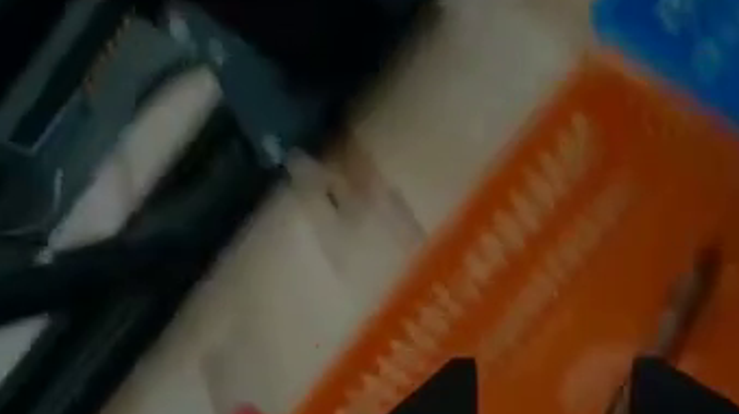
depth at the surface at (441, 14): 33.8 cm
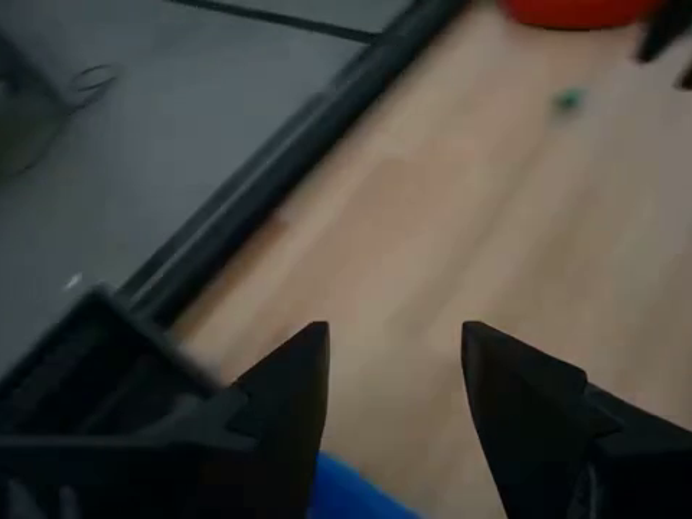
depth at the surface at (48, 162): 206.6 cm
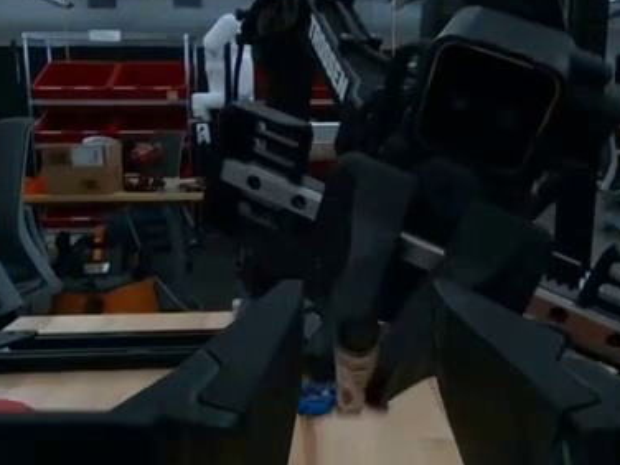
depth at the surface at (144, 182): 277.4 cm
